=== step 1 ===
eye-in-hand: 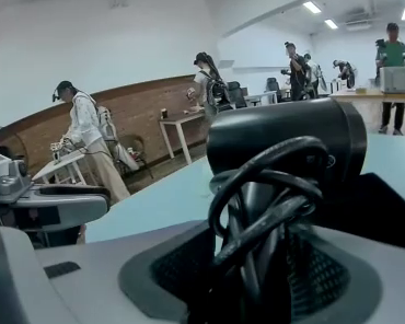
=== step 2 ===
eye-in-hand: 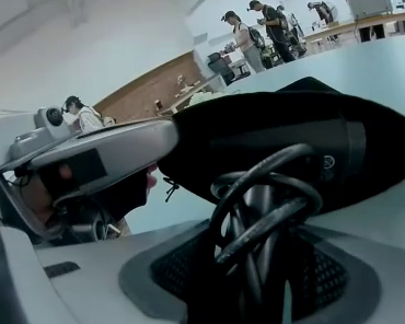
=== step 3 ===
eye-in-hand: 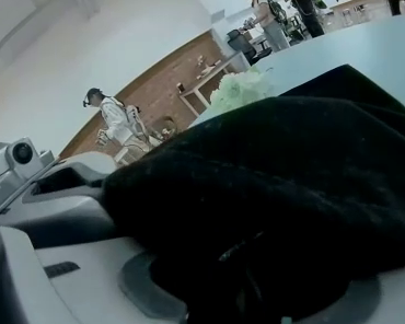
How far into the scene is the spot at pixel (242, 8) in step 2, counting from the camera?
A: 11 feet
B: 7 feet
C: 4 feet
A

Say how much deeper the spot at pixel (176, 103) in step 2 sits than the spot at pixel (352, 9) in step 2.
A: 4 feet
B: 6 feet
B

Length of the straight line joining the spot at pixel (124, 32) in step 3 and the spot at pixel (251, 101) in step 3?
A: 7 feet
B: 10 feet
B

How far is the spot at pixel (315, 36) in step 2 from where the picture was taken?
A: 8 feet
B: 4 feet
B

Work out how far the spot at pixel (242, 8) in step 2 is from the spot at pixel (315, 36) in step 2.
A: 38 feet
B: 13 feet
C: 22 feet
B

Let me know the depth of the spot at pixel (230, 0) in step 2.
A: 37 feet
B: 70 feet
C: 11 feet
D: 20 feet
C

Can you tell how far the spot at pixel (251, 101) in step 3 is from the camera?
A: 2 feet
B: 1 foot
B

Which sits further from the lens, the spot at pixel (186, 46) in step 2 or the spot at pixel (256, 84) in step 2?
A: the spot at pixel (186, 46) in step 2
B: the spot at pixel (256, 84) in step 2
A

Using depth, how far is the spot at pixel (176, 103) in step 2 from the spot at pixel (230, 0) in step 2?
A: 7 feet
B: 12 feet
B

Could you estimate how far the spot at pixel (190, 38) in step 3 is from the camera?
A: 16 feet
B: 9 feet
B

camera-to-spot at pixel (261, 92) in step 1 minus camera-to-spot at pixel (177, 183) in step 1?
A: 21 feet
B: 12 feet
B

